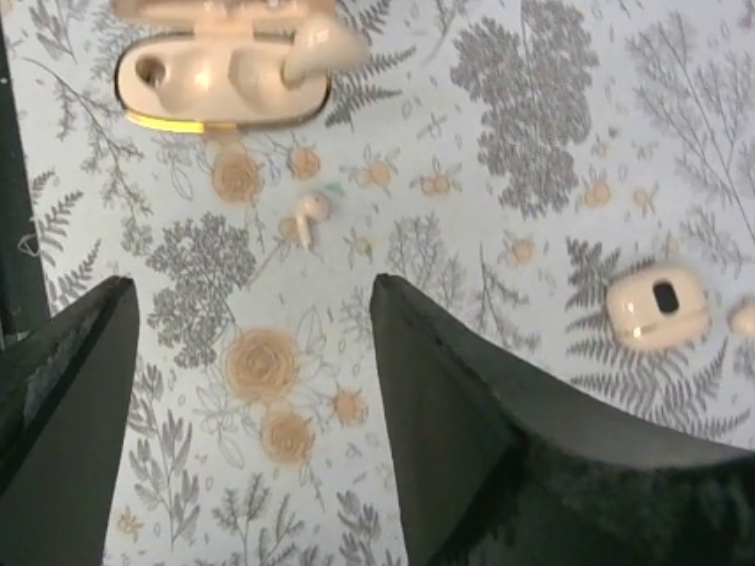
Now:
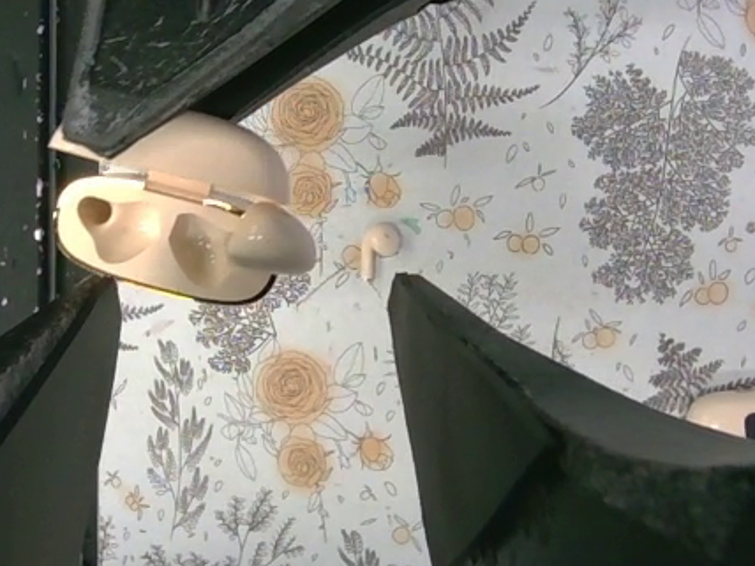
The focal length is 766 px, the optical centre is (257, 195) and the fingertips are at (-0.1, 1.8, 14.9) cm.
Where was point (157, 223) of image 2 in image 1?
[211, 70]
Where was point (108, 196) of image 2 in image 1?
[161, 52]
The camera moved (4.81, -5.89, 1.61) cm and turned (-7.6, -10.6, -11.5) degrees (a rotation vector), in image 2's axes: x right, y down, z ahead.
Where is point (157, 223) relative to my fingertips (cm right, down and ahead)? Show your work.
Same point in image 1: (211, 70)
Lens distortion: small
Without the rotation = (211, 70) rotated by (7.6, 10.6, 11.5) degrees = (391, -31)
Parallax in y = -31 - 223 = -254 px
Pixels from centre = -31 - 195 = -226 px
Depth = (focal length * move down - pixels from centre * move ahead) / parallax = (766 * (-5.89) - (-226) * 1.61) / (-254) = (-4511.74 - (-363.86)) / (-254) = -4147.88 / (-254) = 16.3 cm
Right of the camera = (x - centre x) * depth / focal length = (157 - 257) * 16.3 / 766 = -2.1 cm
Down from the camera = (y - centre y) * depth / focal length = (223 - 195) * 16.3 / 766 = 0.6 cm
Offset = (right, down, depth) - fingertips = (-2.1, 0.6, 16.3) - (-0.1, 1.8, 14.9) = (-2.0, -1.2, 1.4) cm
Would the fingertips close on that exact spot? no
